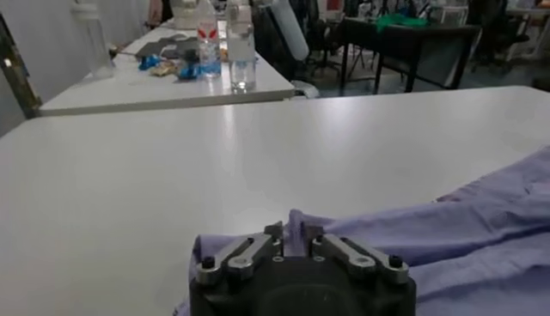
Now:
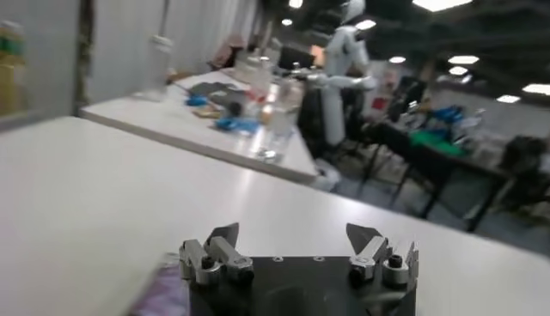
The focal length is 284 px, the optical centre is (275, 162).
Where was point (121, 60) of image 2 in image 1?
[51, 53]
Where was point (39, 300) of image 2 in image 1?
[94, 263]
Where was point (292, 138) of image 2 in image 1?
[258, 63]
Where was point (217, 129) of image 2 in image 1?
[182, 81]
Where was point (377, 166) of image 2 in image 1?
[350, 68]
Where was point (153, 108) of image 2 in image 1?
[109, 84]
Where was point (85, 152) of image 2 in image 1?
[65, 144]
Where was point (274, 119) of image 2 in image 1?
[232, 48]
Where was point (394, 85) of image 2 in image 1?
out of view
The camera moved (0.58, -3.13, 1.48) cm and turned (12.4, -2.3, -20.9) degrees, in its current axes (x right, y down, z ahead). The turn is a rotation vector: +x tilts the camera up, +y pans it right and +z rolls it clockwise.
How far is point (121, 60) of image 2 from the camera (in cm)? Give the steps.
Same point in image 1: (51, 53)
Lens distortion: small
With the camera's turn undone = (51, 53) rotated by (-12.4, 2.3, 20.9) degrees = (122, 58)
Disparity in y = 58 - 60 = -2 px, too small to triangulate
Depth by eye ≈ 225.2 cm
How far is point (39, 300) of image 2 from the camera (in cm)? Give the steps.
Same point in image 1: (94, 263)
Lens distortion: small
With the camera's turn undone = (94, 263) rotated by (-12.4, 2.3, 20.9) degrees = (60, 257)
Disparity in y = 257 - 300 = -43 px
Pixels from centre = 257 - 162 = 95 px
Depth = (focal length · move down - pixels from centre · move ahead) / disparity = (284 · (-3.13) - 95 · 1.48) / (-43) = (-888.92 - 140.6) / (-43) = -1029.52 / (-43) = 23.9 cm
